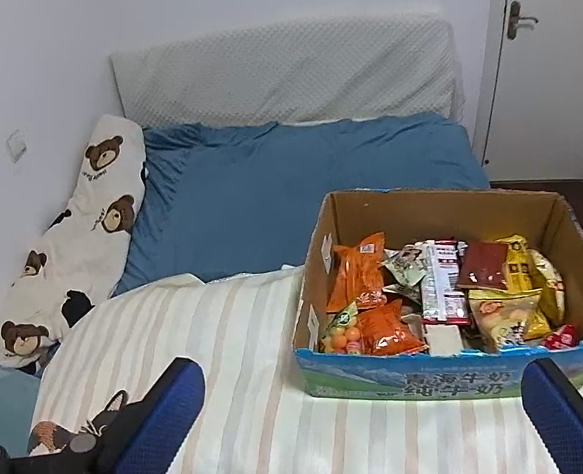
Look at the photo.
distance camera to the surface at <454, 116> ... 1557 mm
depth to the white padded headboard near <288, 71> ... 1443 mm
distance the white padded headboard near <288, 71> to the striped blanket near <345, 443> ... 1390 mm
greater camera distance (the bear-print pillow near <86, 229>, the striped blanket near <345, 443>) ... the bear-print pillow
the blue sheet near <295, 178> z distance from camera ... 1247 mm
